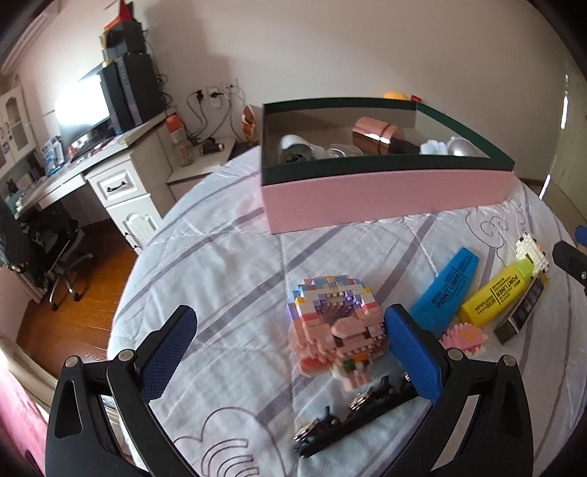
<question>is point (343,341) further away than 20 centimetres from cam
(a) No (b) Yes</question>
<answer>a</answer>
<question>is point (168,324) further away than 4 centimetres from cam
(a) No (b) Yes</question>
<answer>b</answer>
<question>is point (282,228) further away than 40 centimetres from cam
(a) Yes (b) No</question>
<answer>b</answer>
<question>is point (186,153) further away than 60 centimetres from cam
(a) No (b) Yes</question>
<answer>b</answer>
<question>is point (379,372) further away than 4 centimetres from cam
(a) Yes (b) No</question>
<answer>a</answer>
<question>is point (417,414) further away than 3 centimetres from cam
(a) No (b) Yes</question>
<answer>b</answer>
